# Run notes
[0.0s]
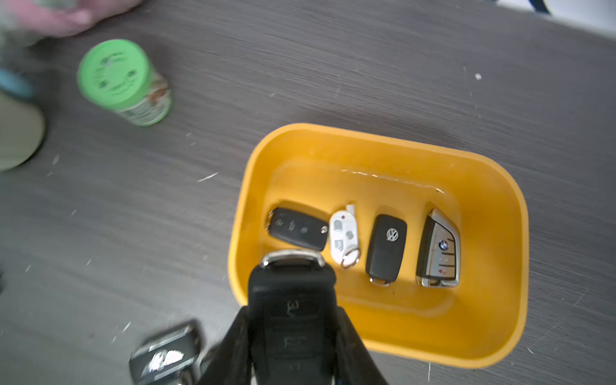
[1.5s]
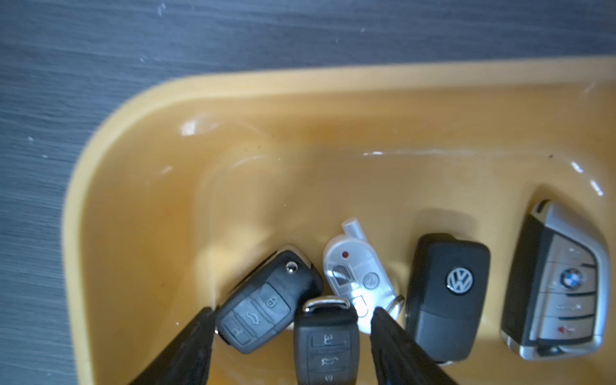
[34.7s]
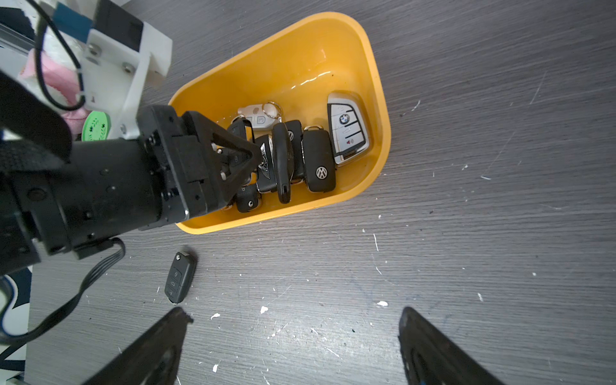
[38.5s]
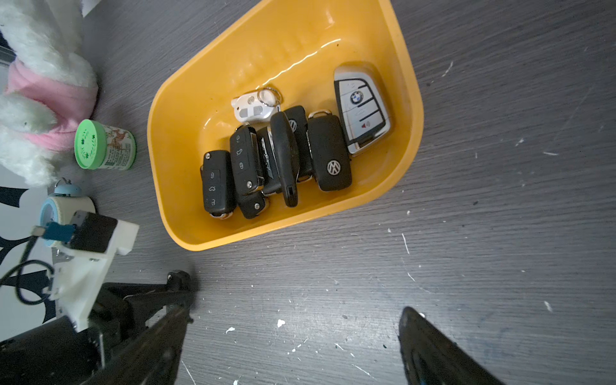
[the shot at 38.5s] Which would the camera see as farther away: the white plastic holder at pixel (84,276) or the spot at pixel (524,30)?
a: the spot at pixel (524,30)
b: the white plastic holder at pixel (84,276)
b
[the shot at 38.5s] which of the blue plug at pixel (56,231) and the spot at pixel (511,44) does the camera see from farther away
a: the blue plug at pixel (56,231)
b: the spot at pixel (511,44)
a
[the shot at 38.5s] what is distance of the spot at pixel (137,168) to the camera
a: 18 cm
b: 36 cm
b
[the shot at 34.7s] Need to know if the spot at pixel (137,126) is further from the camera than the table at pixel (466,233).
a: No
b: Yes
a
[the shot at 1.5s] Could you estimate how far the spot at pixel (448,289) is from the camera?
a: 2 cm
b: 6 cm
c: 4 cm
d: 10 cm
d
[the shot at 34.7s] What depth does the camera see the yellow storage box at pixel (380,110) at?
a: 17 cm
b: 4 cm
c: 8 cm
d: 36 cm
a
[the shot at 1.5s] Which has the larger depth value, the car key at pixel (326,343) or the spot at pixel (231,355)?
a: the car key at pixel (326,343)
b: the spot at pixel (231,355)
b
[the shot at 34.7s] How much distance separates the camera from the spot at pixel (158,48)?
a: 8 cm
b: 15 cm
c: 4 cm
b
